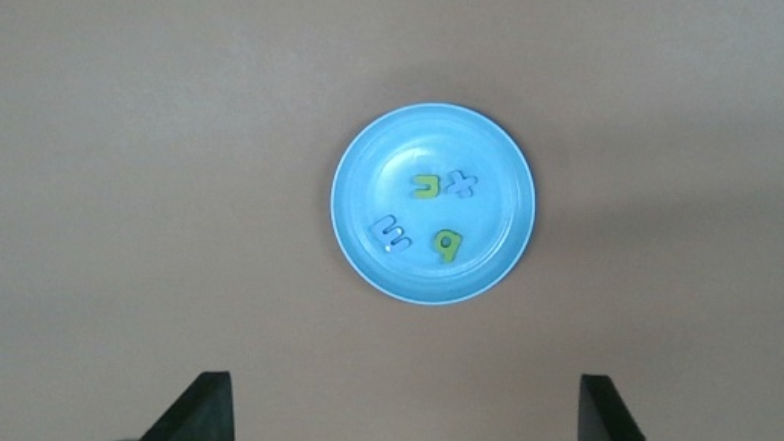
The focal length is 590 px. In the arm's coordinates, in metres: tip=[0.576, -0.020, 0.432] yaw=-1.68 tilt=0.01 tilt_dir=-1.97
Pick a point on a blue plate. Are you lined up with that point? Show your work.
Blue plate: pixel (432, 203)
Where the gripper would land: (428, 208)
Error right in the picture ≈ 0.004 m
Error up in the picture ≈ 0.006 m
Picture right, in the arm's axes = (cos(yaw), sin(yaw)) = (cos(-1.68), sin(-1.68)) = (-0.109, -0.994)
Picture up, in the arm's axes = (-sin(yaw), cos(yaw)) = (0.994, -0.109)
Move = error right * picture right + error up * picture up = 0.004 * (-0.109, -0.994) + 0.006 * (0.994, -0.109) = (0.006, -0.005) m
Target = tip + move = (0.576, -0.020) + (0.006, -0.005) = (0.582, -0.025) m
Length of the move = sqrt(0.006^2 + (-0.005)^2) = 0.008 m
Lined up (within 0.02 m)? 0.008 < 0.02, so yes
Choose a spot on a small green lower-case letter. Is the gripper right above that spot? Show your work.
Small green lower-case letter: pixel (445, 241)
Where the gripper would land: (428, 208)
Error right in the picture ≈ 0.018 m
Error up in the picture ≈ -0.033 m
Picture right, in the arm's axes = (cos(yaw), sin(yaw)) = (cos(-1.68), sin(-1.68)) = (-0.109, -0.994)
Picture up, in the arm's axes = (-sin(yaw), cos(yaw)) = (0.994, -0.109)
Move = error right * picture right + error up * picture up = 0.018 * (-0.109, -0.994) + (-0.033) * (0.994, -0.109) = (-0.035, -0.014) m
Target = tip + move = (0.576, -0.020) + (-0.035, -0.014) = (0.541, -0.034) m
Length of the move = sqrt((-0.035)^2 + (-0.014)^2) = 0.038 m
Lined up (within 0.02 m)? 0.038 >= 0.02, so no
